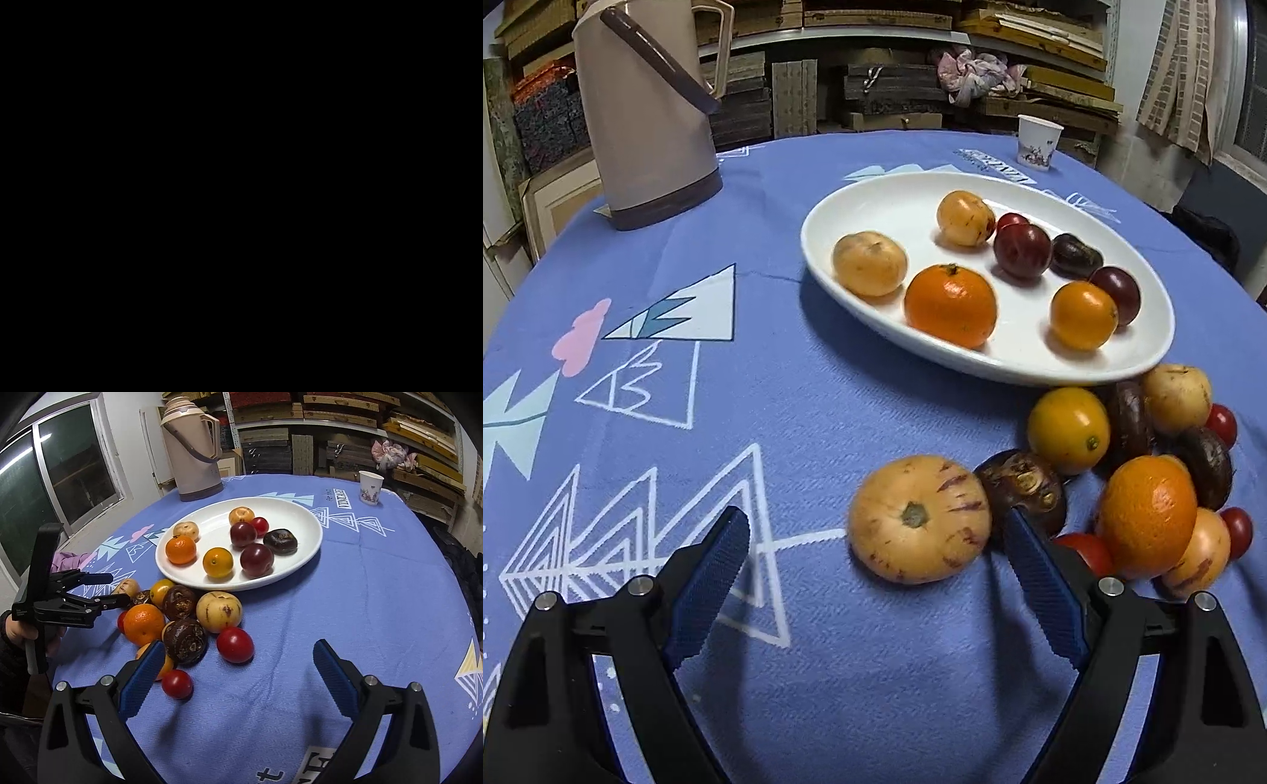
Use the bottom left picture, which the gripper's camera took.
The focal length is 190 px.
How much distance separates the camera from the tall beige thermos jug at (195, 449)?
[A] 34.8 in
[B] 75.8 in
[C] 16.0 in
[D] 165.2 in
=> C
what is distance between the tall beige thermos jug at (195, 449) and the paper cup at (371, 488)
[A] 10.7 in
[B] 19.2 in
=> B
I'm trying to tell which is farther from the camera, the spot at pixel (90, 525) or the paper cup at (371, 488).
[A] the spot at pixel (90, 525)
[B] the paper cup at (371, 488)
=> A
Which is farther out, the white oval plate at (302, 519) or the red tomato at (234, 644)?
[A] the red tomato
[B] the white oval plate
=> B
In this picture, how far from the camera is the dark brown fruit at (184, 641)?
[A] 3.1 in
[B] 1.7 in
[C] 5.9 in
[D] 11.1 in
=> C
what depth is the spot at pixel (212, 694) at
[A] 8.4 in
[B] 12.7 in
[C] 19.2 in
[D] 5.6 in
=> D
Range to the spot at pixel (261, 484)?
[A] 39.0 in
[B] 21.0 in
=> B
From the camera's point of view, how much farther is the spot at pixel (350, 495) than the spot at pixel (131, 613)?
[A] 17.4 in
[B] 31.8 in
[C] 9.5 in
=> C
